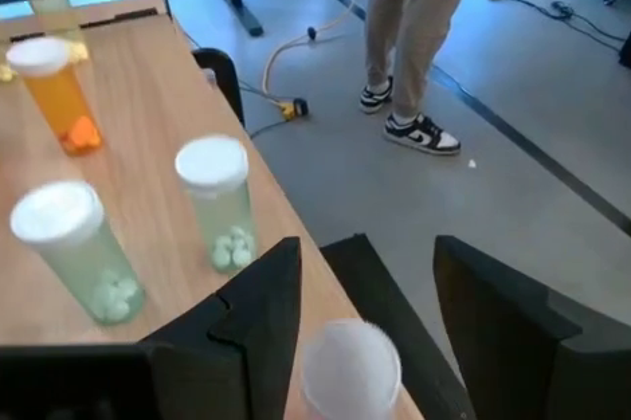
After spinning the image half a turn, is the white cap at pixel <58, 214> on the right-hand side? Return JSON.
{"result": "yes"}
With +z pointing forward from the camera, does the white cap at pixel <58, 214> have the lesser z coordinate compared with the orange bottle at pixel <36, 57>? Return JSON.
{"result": "yes"}
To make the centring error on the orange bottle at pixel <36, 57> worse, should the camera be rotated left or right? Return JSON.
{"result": "right"}
